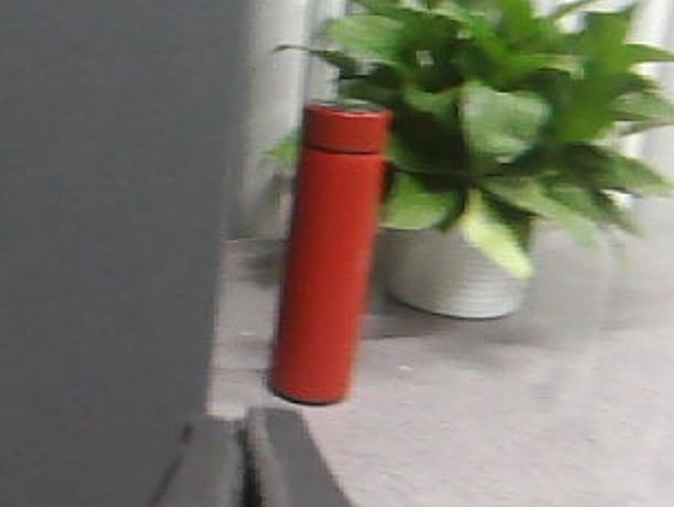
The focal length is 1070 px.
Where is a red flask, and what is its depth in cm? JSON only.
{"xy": [329, 254], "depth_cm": 77.5}
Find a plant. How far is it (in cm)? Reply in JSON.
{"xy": [481, 111], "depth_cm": 86.8}
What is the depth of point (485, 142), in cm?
86.0
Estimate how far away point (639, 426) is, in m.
0.822
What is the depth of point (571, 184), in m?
0.937
